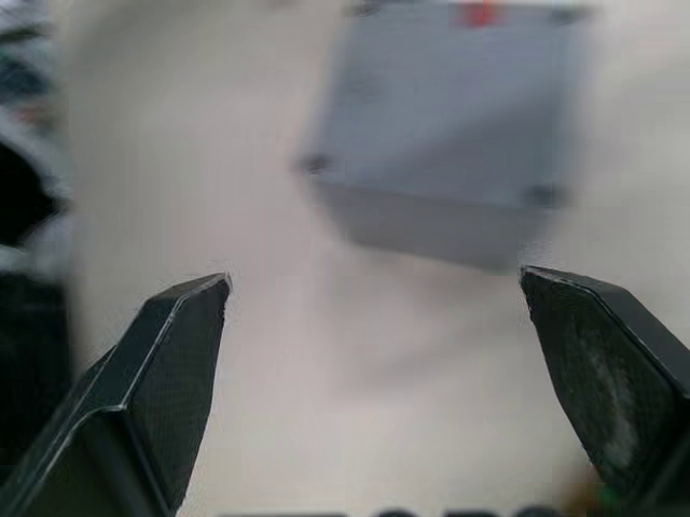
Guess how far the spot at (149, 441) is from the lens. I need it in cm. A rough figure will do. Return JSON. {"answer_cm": 6}
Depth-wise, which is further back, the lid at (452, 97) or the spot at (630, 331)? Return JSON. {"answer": "lid at (452, 97)"}
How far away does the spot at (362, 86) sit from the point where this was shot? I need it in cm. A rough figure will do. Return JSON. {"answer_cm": 14}
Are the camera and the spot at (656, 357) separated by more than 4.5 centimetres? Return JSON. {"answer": true}
